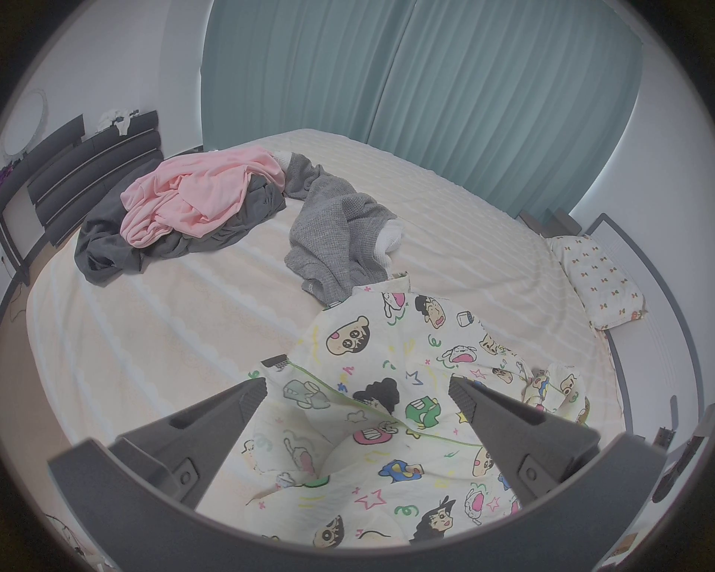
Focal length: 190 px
The point at (358, 418) is less than 31 cm from camera, true? Answer yes or no. Answer: yes
Which one is more in the foreground, the point at (414, 132) or the point at (250, 121)? Answer: the point at (414, 132)
From the camera's point of view, which is nearer: the point at (218, 291) or the point at (393, 125)? Answer: the point at (218, 291)
Is the point at (446, 149) less than 200 cm from the camera? Answer yes or no. Answer: yes
How far into the scene is the point at (398, 417), counting from the camera, in cm? Answer: 17.7 cm
What's the 3D distance the point at (446, 149) to the point at (358, 418), in cm? Answer: 149.5 cm
